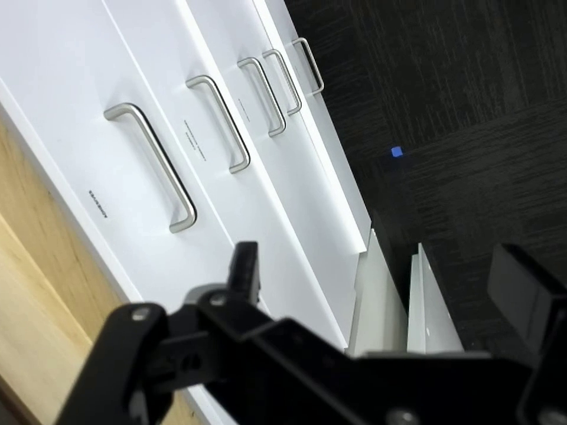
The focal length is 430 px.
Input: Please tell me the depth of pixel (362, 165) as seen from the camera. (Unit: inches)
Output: Roughly 43.3 in from the viewpoint.
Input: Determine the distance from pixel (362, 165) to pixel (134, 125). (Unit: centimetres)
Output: Around 80.8 cm.
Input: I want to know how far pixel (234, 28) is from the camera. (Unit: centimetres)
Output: 62.3 cm.
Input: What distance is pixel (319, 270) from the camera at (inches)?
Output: Pixel (319, 270) sits about 25.4 in away.
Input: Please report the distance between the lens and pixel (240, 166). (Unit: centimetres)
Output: Around 48.5 cm.
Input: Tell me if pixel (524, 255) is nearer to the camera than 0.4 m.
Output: Yep
